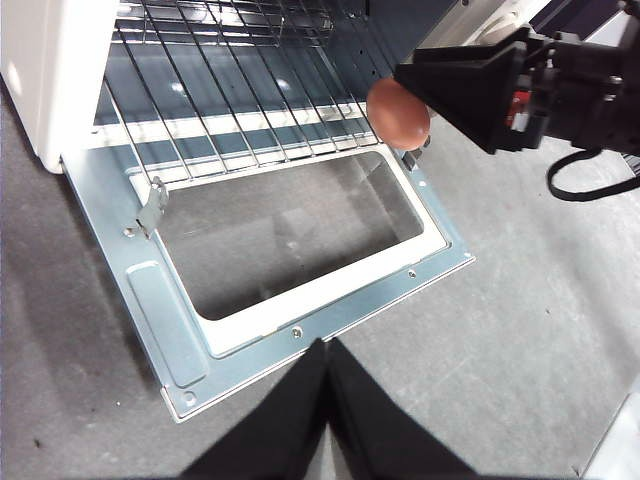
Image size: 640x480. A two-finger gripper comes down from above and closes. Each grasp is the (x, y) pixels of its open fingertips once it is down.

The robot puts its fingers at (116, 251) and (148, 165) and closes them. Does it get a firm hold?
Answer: No

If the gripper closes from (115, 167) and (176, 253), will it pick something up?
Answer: No

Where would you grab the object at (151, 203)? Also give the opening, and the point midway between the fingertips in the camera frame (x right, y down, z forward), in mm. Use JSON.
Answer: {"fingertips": [[120, 213], [173, 211]], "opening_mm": 28, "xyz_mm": [-102, -16, 260]}

